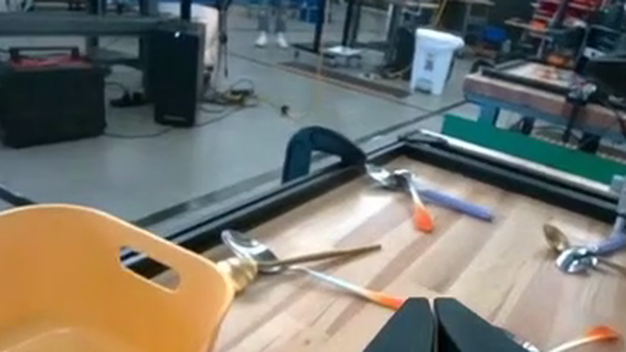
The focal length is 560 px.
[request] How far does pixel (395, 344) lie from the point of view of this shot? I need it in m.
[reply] 0.079 m or so.
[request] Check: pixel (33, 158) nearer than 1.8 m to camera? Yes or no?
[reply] no
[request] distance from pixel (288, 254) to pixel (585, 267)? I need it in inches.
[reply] That's roughly 12.2 in.
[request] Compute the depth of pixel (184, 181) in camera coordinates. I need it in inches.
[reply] 116.0 in, roughly.
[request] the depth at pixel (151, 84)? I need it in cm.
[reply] It's 381.3 cm away.
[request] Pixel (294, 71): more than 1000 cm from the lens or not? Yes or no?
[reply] no
